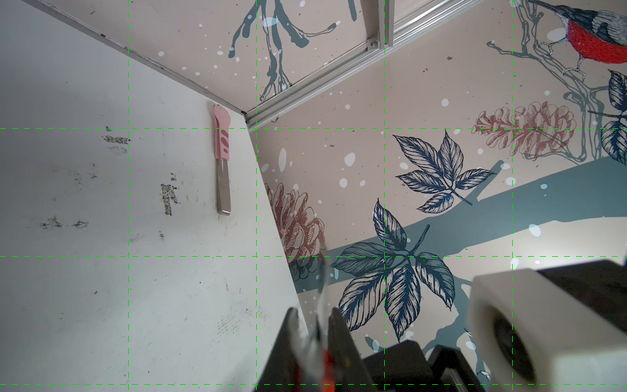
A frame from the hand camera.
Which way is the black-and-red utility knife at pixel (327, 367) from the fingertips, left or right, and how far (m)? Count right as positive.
0.006

